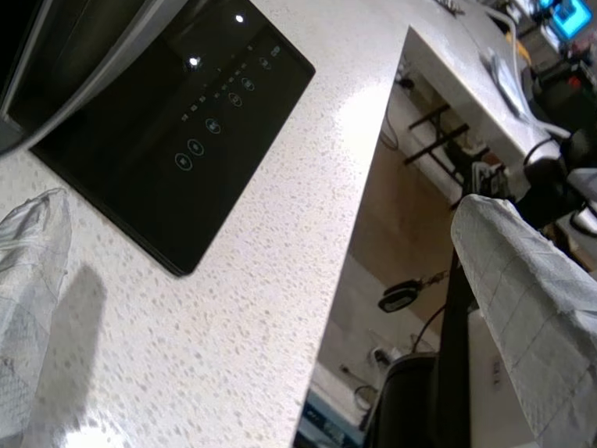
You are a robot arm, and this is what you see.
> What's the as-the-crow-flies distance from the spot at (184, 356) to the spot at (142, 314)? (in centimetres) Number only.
3.1
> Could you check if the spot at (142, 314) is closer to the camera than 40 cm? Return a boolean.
True
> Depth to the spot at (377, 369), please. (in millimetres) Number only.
1599
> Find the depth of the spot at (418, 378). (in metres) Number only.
0.625
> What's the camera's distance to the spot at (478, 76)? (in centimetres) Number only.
93.7
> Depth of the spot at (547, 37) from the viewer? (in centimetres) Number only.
229.9
